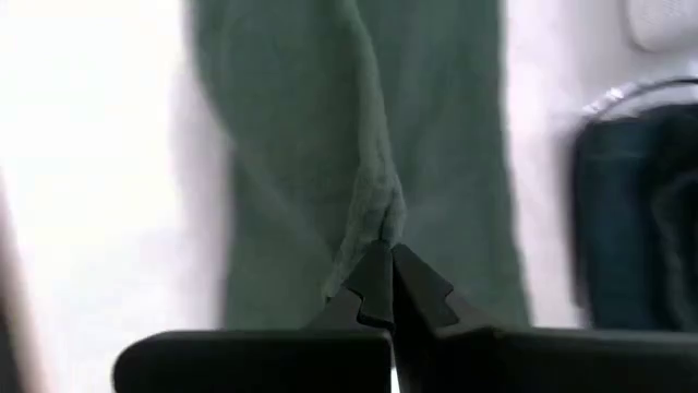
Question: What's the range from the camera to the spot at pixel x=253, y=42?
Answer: about 23.7 centimeters

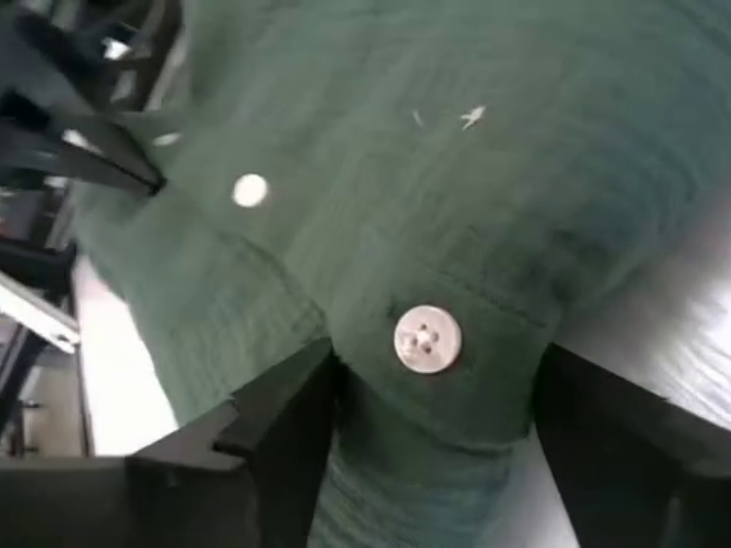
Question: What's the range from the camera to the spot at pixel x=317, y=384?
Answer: about 8.6 centimeters

